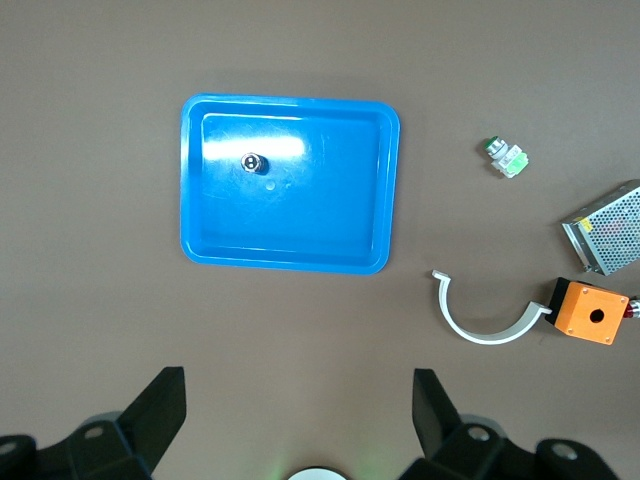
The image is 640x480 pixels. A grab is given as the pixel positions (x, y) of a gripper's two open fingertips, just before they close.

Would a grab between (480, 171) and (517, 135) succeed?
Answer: Yes

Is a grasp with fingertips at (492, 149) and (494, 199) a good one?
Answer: No

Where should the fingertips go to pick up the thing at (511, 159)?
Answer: [[485, 168], [517, 142]]

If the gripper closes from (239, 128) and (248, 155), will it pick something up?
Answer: No

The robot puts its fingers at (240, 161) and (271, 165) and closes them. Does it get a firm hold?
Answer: Yes

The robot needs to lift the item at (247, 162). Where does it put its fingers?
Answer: [[253, 178], [258, 148]]

